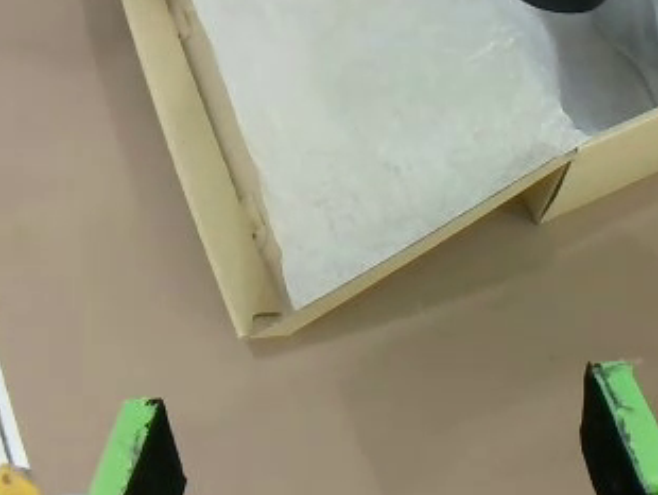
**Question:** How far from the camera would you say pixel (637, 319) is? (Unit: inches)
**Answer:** 18.3 inches

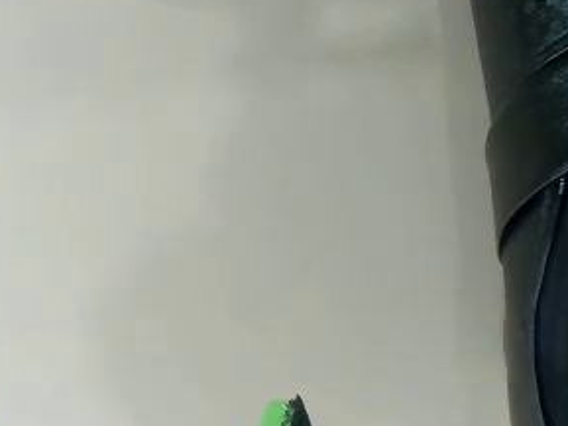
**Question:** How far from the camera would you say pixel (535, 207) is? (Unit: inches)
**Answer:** 5.6 inches

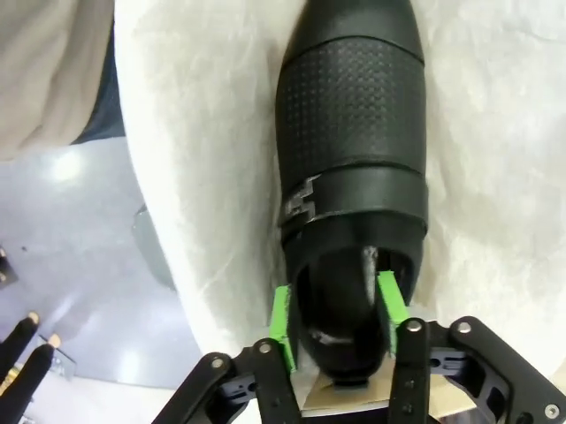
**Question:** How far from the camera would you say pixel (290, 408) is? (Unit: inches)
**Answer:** 3.1 inches

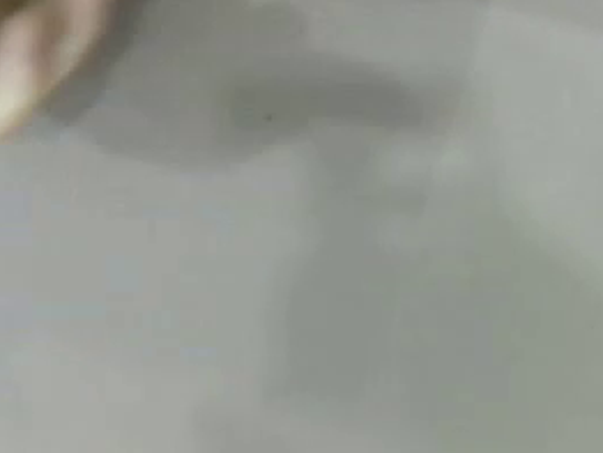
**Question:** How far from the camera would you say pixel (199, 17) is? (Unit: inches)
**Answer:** 10.8 inches

